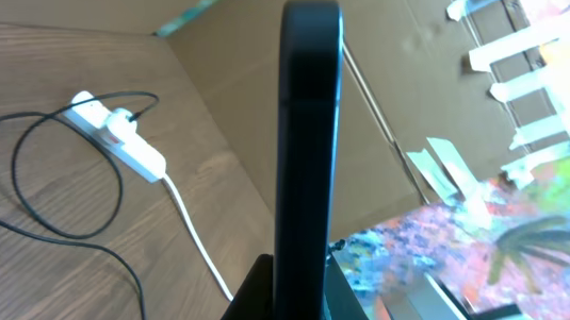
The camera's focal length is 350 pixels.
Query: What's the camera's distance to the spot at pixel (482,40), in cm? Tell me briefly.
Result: 88.6 cm.
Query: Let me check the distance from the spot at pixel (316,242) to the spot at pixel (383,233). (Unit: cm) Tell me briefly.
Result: About 109.7 cm apart.
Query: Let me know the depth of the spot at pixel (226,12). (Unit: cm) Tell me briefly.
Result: Maybe 96.1 cm.
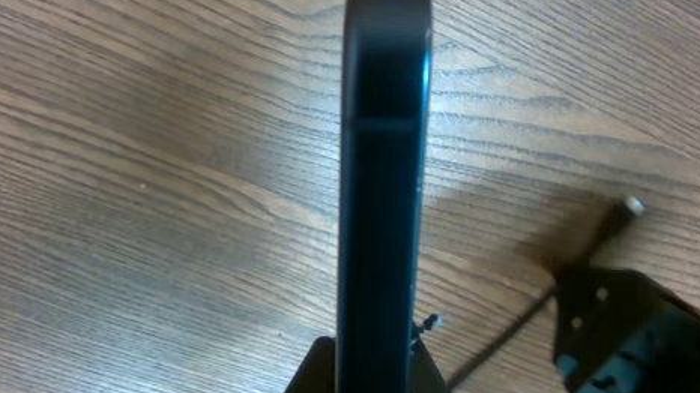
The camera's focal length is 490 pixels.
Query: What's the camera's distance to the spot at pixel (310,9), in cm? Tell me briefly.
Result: 27.1 cm.
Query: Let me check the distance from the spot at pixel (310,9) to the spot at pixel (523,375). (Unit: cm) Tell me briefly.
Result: About 27.4 cm apart.
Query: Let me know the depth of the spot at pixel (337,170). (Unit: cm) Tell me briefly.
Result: Maybe 28.9 cm.
